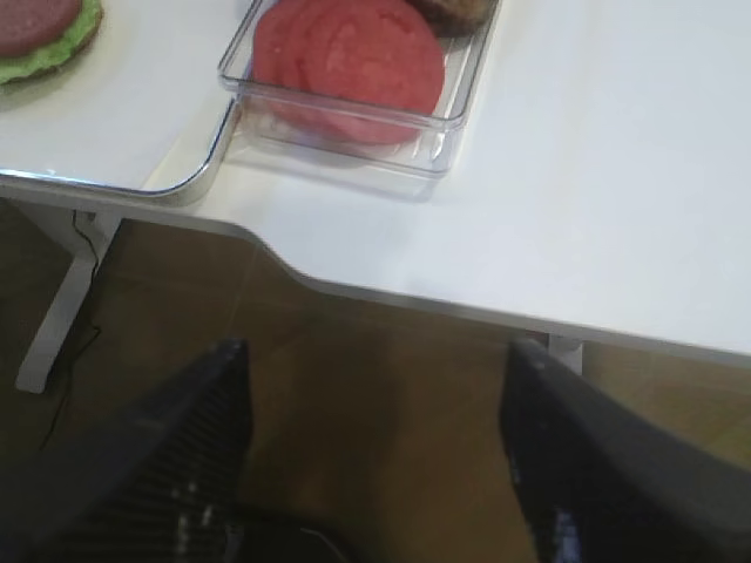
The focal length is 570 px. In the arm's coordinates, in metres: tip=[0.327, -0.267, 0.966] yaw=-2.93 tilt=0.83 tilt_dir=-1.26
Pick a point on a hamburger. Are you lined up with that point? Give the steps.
Hamburger: pixel (42, 32)
Going straight down, the gripper lands at: (435, 523)
Error right in the picture ≈ -0.213 m
Error up in the picture ≈ 0.246 m
Picture right, in the arm's axes = (cos(yaw), sin(yaw)) = (cos(-2.93), sin(-2.93)) = (-0.978, -0.210)
Picture up, in the arm's axes = (-sin(yaw), cos(yaw)) = (0.210, -0.978)
Move = error right × picture right + error up × picture up = -0.213 × (-0.978, -0.210) + 0.246 × (0.210, -0.978) = (0.260, -0.196) m
New position = tip + move = (0.327, -0.267) + (0.260, -0.196) = (0.587, -0.463) m
Distance to move = √(0.260² + (-0.196)²) = 0.326 m
Lined up (within 0.02 m)? 0.326 ≥ 0.02, so no
